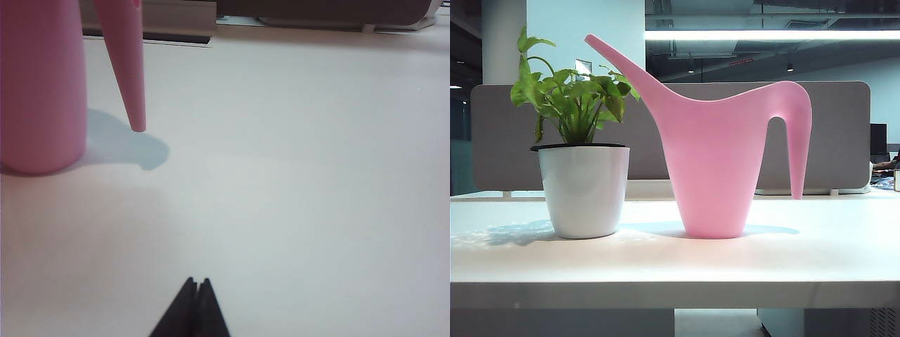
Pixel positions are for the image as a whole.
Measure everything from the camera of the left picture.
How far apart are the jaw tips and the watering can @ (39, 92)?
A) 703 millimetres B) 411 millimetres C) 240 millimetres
C

